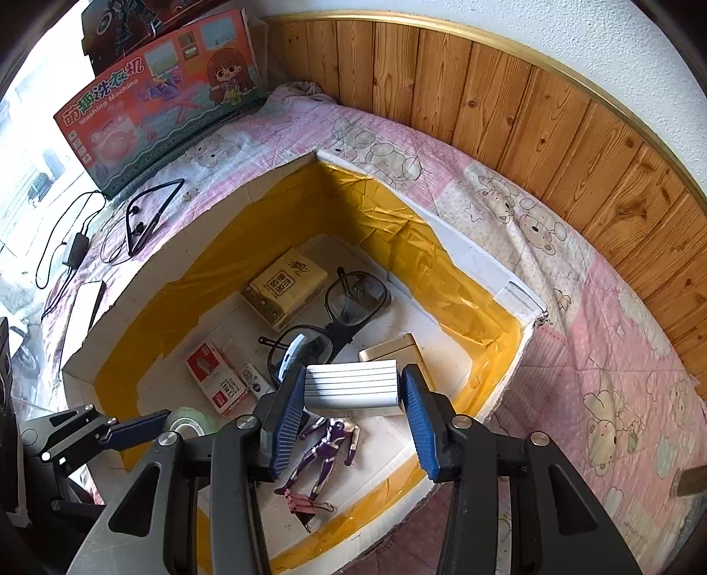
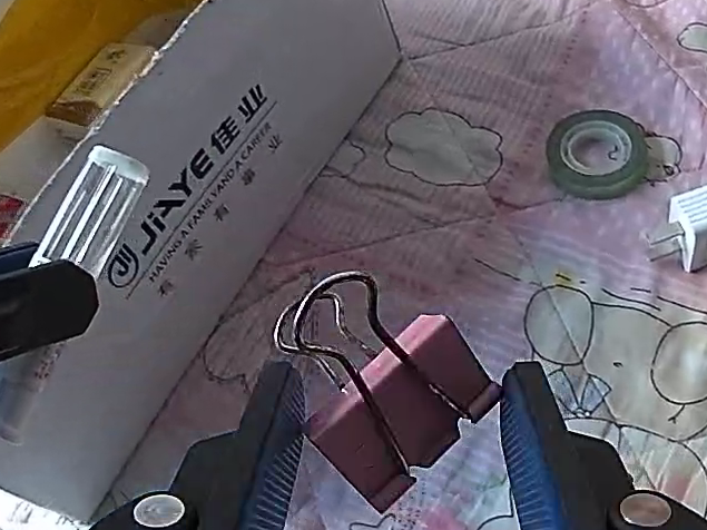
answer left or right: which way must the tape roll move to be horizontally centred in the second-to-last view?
right
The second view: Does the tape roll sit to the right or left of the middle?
right
